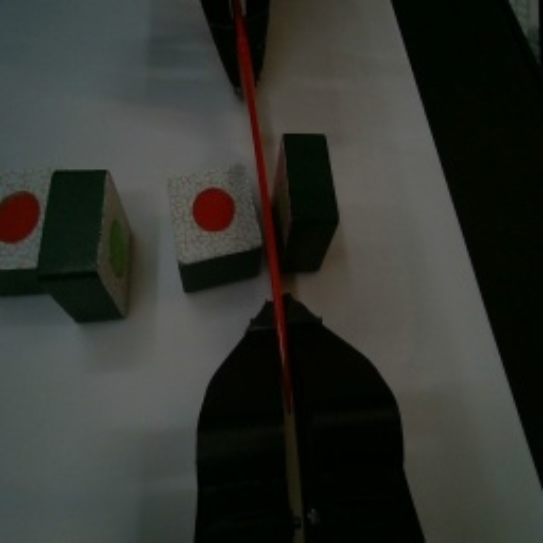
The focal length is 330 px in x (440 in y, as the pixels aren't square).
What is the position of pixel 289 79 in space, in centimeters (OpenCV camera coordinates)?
(0.9, -7.8, 17.1)

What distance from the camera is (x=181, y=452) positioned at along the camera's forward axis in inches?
4.67

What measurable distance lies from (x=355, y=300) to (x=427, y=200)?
0.056m

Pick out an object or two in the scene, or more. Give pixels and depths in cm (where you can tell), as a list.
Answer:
- white cutting board [128, 425]: 12.0 cm
- dark green block [304, 202]
- red knife [255, 128]

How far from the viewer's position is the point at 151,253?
0.140m

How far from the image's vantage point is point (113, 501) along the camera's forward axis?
0.113 m

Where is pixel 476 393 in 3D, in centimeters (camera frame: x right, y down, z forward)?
(8.5, 3.6, 13.5)

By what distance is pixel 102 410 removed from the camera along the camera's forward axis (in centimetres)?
12.0

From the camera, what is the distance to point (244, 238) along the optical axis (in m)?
0.122

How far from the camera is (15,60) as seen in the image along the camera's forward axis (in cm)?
16.3

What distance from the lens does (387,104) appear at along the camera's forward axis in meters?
0.172

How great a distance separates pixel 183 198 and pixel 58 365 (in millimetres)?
67

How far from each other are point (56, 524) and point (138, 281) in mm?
69

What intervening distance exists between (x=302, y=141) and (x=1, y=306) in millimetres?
126

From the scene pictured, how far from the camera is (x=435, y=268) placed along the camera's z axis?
14.9 centimetres

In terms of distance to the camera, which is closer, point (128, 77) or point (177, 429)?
point (177, 429)
